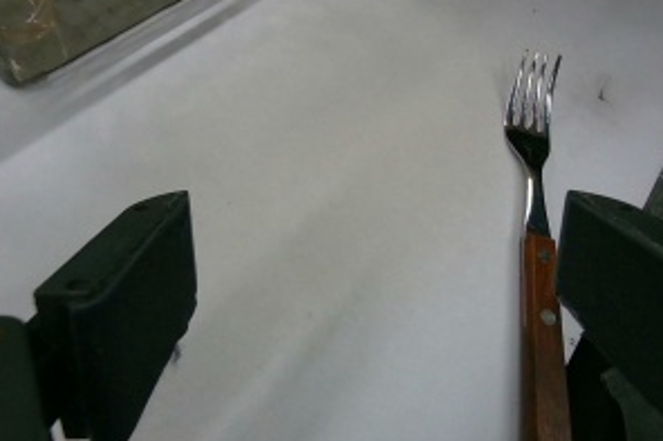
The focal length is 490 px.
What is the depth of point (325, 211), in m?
0.207
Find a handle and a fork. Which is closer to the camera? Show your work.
Handle: at (540, 287), depth: about 19.6 cm
Fork: at (545, 401), depth: about 17.2 cm
Depths: 17.2 < 19.6
Answer: fork
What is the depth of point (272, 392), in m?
0.168
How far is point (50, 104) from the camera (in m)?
0.210
